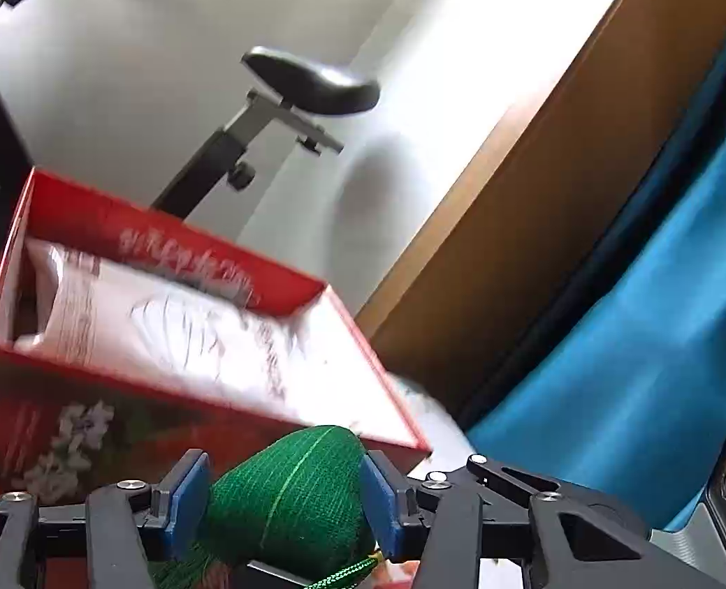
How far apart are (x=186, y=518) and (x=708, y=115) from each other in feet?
3.54

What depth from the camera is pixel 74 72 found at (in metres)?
0.91

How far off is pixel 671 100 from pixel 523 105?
0.34 meters

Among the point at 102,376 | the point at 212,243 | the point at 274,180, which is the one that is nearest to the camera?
the point at 102,376

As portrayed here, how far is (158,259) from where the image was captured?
1.423ft

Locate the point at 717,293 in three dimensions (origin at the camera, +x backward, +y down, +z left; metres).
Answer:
(-0.522, -0.011, -0.428)

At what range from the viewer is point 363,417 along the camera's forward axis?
42.1 centimetres

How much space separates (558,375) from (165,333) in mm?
517

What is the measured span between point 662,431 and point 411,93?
0.74 metres

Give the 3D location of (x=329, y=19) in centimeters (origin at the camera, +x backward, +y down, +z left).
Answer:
(-109.3, -64.0, 5.7)

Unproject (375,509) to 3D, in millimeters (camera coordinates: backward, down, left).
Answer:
(-123, 53, -4)

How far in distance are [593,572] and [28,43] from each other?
118.4cm

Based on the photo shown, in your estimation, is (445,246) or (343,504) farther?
(445,246)

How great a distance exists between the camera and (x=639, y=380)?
55.9 centimetres

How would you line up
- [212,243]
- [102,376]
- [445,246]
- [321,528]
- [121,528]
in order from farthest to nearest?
1. [445,246]
2. [212,243]
3. [102,376]
4. [321,528]
5. [121,528]

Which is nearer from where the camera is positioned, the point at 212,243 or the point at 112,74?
the point at 212,243

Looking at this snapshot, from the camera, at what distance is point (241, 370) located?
1.306 feet

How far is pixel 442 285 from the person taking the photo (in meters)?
0.81

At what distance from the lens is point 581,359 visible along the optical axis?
644 mm

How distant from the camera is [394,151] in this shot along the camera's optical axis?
0.94 metres

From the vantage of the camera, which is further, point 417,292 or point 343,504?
point 417,292

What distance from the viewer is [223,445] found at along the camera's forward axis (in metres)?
0.27

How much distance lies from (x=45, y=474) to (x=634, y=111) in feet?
3.07
